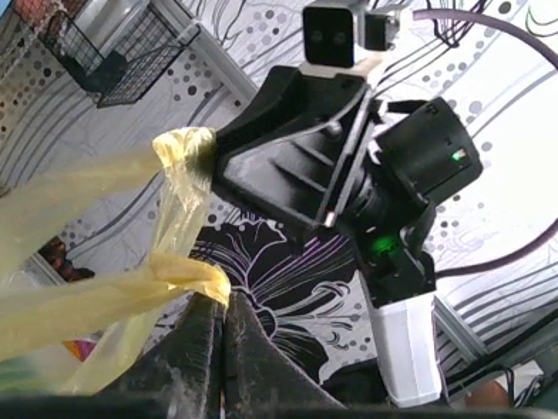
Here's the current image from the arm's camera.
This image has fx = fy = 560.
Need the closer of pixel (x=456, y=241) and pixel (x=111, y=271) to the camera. Closer: pixel (x=456, y=241)
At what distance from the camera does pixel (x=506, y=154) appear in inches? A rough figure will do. I'd say 32 inches.
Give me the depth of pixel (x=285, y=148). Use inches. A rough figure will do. 12 inches, roughly.
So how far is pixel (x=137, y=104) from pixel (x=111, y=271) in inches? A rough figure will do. About 12 inches, straight-line.
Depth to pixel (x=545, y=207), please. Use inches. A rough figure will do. That's 32 inches.
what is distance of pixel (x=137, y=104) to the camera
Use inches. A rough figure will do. Close to 36 inches.
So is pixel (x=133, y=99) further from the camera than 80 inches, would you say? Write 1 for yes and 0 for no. 0
